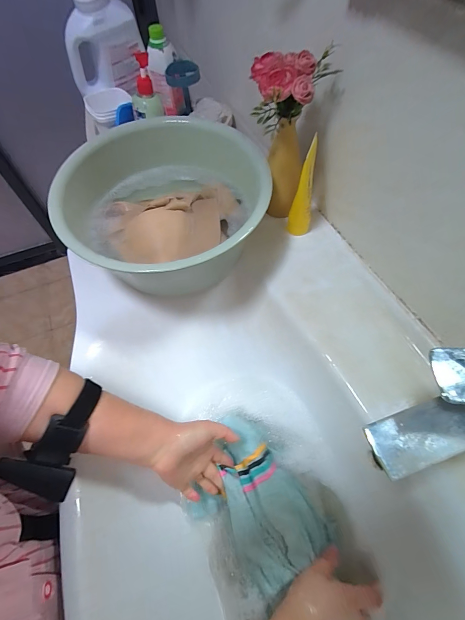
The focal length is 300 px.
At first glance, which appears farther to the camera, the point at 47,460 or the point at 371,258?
the point at 371,258

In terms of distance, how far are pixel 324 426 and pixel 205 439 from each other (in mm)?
204

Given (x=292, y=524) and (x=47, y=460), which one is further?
(x=292, y=524)

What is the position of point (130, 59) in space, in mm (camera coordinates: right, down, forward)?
(-226, -551, 664)

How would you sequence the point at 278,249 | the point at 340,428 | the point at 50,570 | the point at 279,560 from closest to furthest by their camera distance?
1. the point at 50,570
2. the point at 279,560
3. the point at 340,428
4. the point at 278,249

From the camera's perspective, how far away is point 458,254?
0.34 meters

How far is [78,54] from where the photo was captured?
2.139ft

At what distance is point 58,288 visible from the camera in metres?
1.60

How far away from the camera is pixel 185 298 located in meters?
0.50

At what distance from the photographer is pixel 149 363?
0.49 meters

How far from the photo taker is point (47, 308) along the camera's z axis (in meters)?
1.53

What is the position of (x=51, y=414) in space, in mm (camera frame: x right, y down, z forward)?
(-171, 98, 283)

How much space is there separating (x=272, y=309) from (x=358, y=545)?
1.114ft

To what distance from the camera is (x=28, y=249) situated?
5.697 feet

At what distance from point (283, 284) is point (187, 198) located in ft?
0.72

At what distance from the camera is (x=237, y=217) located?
0.49m

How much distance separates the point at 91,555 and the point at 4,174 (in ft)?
5.27

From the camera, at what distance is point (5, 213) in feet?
4.91

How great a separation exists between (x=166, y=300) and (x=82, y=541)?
32.0 centimetres

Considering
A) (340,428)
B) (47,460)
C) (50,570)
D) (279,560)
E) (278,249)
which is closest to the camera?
(47,460)

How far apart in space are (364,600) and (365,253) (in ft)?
1.46

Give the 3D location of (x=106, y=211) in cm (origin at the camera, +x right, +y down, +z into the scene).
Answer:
(-21.1, -16.4, 50.4)
